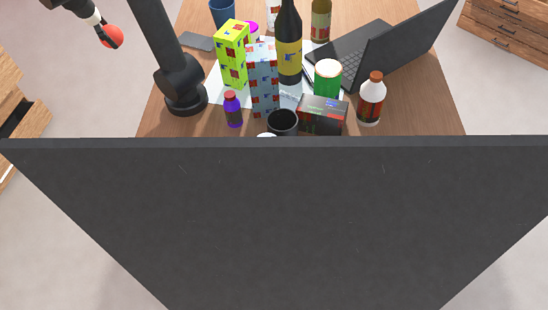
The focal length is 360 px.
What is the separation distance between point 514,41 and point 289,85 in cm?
183.5

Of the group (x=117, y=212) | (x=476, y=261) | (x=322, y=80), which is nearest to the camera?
(x=117, y=212)

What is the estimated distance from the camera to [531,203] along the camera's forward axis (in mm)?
615

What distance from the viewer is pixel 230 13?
3.889 feet

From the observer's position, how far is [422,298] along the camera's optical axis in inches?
41.85

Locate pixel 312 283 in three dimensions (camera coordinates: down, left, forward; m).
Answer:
(0.354, -0.106, 0.994)

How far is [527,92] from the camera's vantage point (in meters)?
2.019

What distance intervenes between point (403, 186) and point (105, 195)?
518 millimetres

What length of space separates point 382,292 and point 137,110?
167.2cm

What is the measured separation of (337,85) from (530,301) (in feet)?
3.787

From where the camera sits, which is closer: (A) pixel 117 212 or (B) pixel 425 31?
(A) pixel 117 212

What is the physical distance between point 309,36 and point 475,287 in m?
1.142

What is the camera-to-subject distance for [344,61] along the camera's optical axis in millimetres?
1118

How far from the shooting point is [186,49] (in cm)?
122.3

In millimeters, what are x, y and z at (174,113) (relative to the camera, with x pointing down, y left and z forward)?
(-118, 282, 1020)

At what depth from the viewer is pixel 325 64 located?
96.3 cm

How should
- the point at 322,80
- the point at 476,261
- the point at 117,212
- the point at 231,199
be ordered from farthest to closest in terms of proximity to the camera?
the point at 322,80
the point at 476,261
the point at 117,212
the point at 231,199

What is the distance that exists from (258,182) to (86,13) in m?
0.696

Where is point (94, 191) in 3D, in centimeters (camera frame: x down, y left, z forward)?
(6.5, 31.8, 64.0)

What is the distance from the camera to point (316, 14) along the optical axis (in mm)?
1118

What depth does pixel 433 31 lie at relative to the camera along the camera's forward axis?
1.041 m
